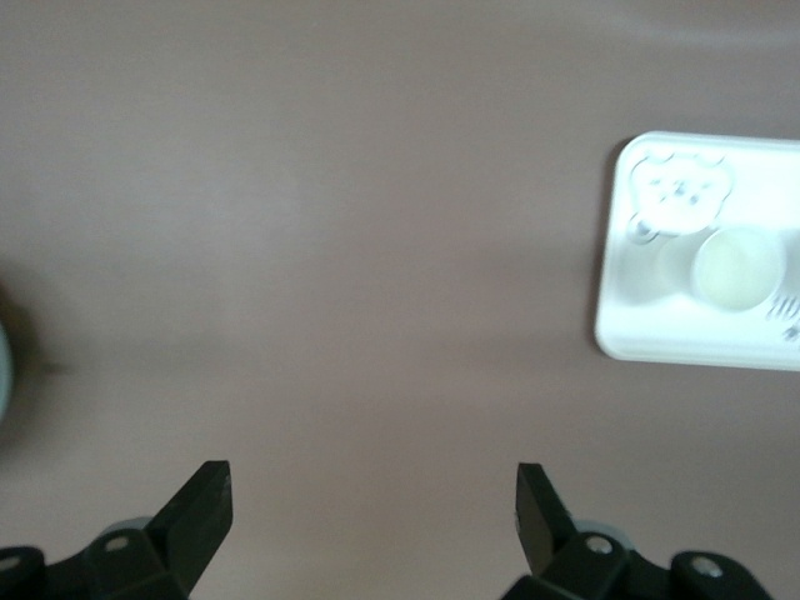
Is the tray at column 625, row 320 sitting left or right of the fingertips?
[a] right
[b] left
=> [a] right
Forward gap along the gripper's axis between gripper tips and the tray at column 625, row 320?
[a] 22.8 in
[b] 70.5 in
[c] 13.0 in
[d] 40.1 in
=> [c] 13.0 in
